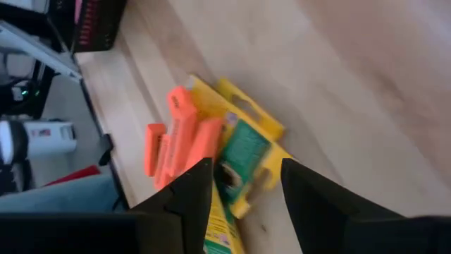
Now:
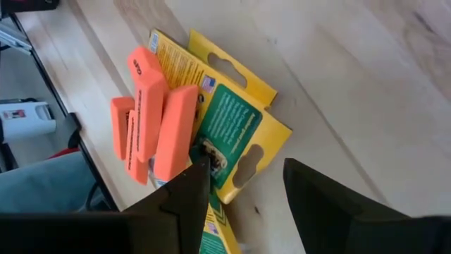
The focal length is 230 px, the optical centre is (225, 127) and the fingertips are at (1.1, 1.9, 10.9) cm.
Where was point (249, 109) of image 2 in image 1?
[261, 140]
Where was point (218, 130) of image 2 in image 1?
[235, 155]
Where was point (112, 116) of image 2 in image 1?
[146, 138]
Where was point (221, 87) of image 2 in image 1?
[241, 121]
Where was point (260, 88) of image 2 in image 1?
[272, 124]
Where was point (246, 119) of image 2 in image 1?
[259, 147]
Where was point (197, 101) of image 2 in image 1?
[221, 130]
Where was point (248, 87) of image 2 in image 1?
[262, 122]
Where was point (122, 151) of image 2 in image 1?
[151, 168]
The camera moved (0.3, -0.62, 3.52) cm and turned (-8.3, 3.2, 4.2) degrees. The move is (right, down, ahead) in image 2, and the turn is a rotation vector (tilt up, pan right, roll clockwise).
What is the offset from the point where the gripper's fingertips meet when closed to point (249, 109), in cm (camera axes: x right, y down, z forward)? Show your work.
Same point in image 1: (261, 140)
Lens distortion: small
With the camera's turn undone = (261, 140) rotated by (8.3, -3.2, -4.2) degrees = (248, 104)
Shift in y = 104 − 109 = -5 px, too small to triangulate
Estimated depth ≈ 12.4 cm
Right of the camera = (x − centre x) × depth / focal length = (249 − 225) × 12.4 / 230 = 1.3 cm
Down from the camera = (y − centre y) × depth / focal length = (109 − 127) × 12.4 / 230 = -1.0 cm
Offset = (right, down, depth) − fingertips = (1.3, -1.0, 12.4) − (1.1, 1.9, 10.9) = (0.2, -2.9, 1.5) cm
If I closed now, would that point be between the fingertips? no
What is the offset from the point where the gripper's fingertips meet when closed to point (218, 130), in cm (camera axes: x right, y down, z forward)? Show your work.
Same point in image 1: (235, 155)
Lens distortion: small
With the camera's turn undone = (235, 155) rotated by (8.3, -3.2, -4.2) degrees = (223, 121)
Shift in y = 121 − 130 = -9 px, too small to triangulate
Estimated depth ≈ 14.0 cm
Right of the camera = (x − centre x) × depth / focal length = (218 − 225) × 14.0 / 230 = -0.4 cm
Down from the camera = (y − centre y) × depth / focal length = (130 − 127) × 14.0 / 230 = 0.2 cm
Offset = (right, down, depth) − fingertips = (-0.4, 0.2, 14.0) − (1.1, 1.9, 10.9) = (-1.5, -1.7, 3.1) cm
If I closed now, would that point be between the fingertips? no
